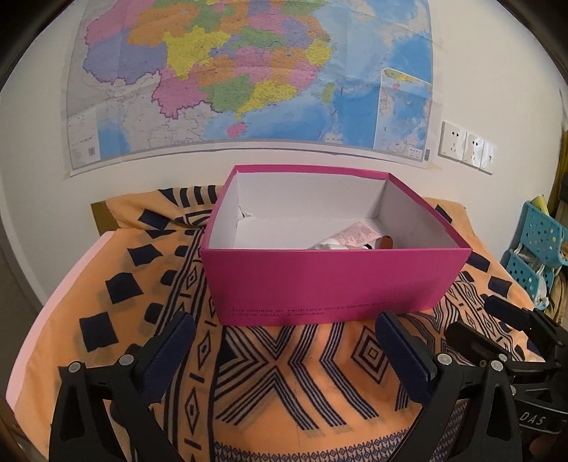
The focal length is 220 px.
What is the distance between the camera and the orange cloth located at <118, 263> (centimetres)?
28.8 cm
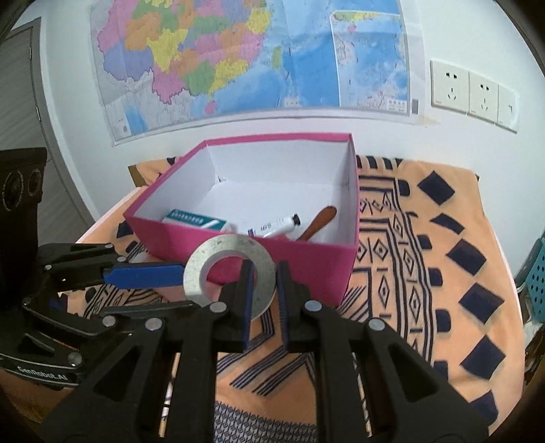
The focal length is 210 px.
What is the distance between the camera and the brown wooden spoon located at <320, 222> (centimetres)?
29.9 cm
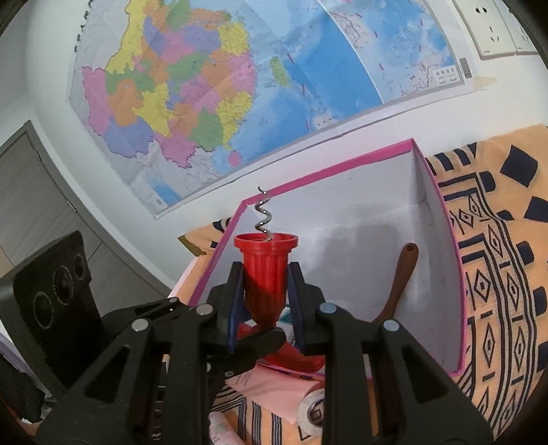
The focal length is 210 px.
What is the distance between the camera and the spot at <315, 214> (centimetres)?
33.8 cm
